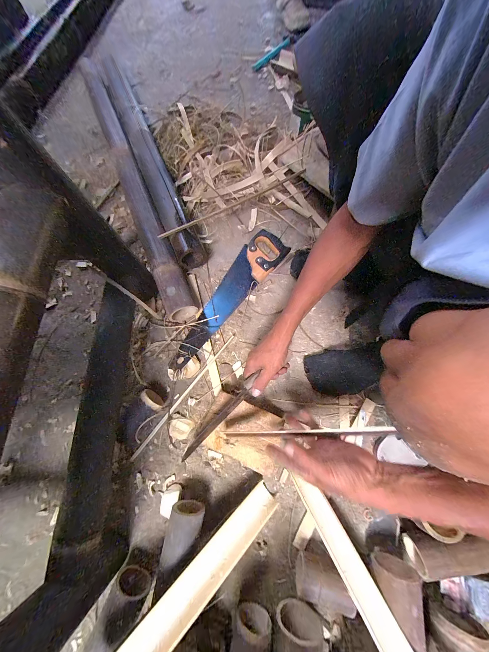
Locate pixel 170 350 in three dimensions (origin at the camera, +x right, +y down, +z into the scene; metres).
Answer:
(-0.187, 0.062, 0.545)

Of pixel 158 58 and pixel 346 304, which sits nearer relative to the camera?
pixel 346 304

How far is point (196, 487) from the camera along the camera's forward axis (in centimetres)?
45.3

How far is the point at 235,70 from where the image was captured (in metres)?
0.862

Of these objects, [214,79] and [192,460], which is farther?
[214,79]

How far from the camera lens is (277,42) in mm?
894

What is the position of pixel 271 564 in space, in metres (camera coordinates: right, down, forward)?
(0.052, 0.459, 0.412)

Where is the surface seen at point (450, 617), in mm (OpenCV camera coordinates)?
(338, 478, 350)

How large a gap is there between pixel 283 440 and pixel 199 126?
940 millimetres

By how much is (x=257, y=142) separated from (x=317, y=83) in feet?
0.811

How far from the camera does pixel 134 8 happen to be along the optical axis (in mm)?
762

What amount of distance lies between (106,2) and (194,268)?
89.1 centimetres

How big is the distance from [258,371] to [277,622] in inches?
16.42

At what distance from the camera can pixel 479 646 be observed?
31.9 centimetres

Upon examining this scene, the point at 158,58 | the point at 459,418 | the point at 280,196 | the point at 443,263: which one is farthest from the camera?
the point at 158,58

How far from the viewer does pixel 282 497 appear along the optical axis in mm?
447

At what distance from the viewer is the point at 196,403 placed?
20.03 inches

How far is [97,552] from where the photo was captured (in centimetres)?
36.0

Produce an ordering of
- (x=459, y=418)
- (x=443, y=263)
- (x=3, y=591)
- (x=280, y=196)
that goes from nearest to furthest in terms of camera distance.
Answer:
(x=459, y=418)
(x=443, y=263)
(x=3, y=591)
(x=280, y=196)

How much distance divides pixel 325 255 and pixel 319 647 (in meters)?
0.663

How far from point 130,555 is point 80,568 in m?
0.096

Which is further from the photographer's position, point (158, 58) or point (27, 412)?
point (158, 58)

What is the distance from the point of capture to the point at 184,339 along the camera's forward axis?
1.814 ft
